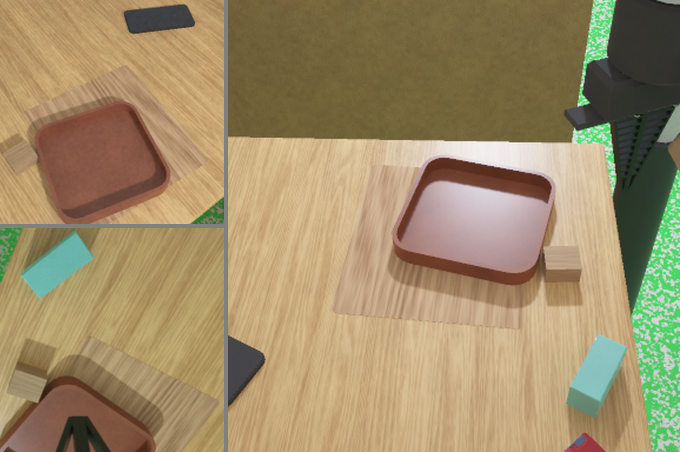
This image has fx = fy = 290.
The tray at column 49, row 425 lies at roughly 44 cm from the camera.
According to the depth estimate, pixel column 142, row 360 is 44 cm from the camera.
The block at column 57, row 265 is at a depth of 32 cm.
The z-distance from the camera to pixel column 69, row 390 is 42 cm.
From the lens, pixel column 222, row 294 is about 42 cm away.
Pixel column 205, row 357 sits 45 cm from the camera.
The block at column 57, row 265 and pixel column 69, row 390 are 19 cm apart.
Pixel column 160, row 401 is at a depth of 47 cm.
